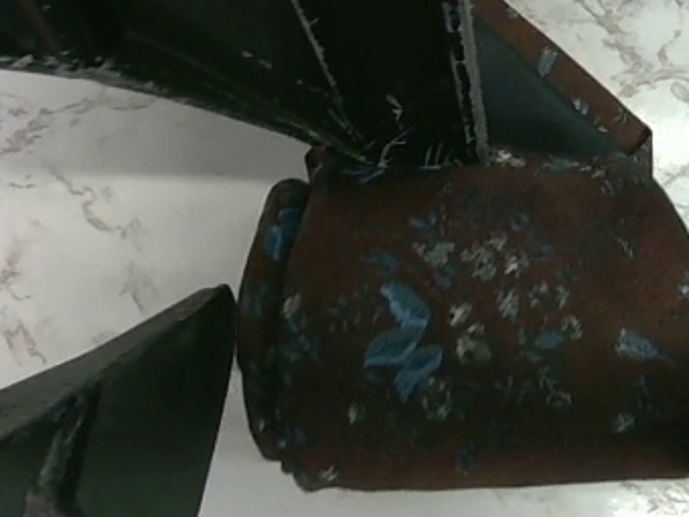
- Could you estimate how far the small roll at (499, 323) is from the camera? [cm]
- Roughly 12.0 centimetres
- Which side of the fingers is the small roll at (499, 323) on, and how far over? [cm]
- Right by 0.8 centimetres
